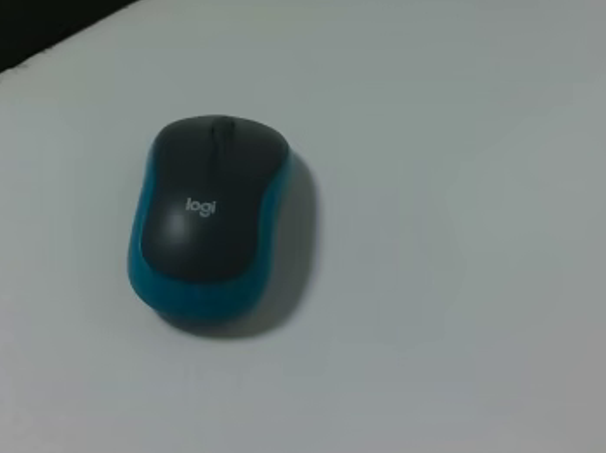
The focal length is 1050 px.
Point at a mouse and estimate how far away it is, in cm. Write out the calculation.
Location: (207, 223)
Opposite edges: (137, 209), (274, 233)
Apparent size = √((274 - 137)² + (233 - 209)²) = 139 px
Physical size ≈ 5.2 cm
Distance = focal length × physical size / apparent size = 1050 × 5.2 / 139 = 39.3 cm
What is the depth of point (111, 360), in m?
0.395
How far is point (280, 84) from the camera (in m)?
0.481
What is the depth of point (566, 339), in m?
0.401
